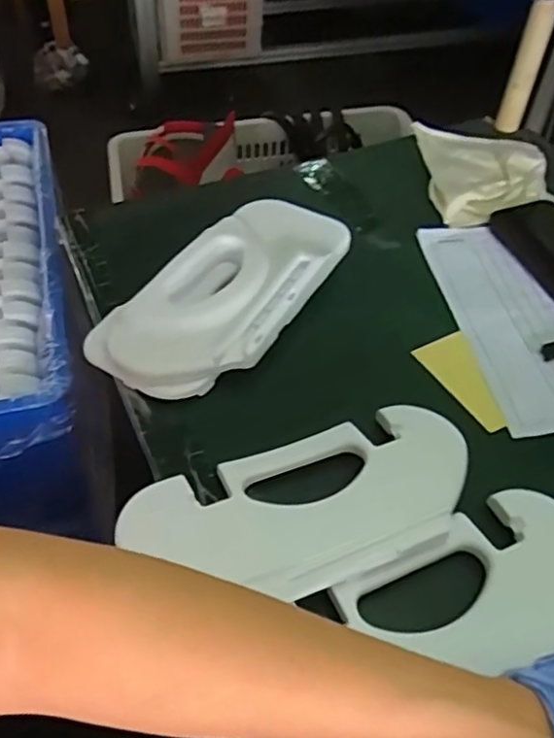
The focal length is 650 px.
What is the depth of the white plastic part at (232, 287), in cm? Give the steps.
Edges: (127, 386), (325, 215)
Physical size ≈ 24.5 cm
Apparent size = √((325 − 127)² + (386 − 215)²) = 262 px
Depth = focal length × physical size / apparent size = 650 × 24.5 / 262 = 60.8 cm
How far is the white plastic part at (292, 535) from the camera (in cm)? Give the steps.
Edges: (118, 546), (462, 433)
Physical size ≈ 25.7 cm
Apparent size = √((462 − 118)² + (546 − 433)²) = 362 px
Depth = focal length × physical size / apparent size = 650 × 25.7 / 362 = 46.1 cm
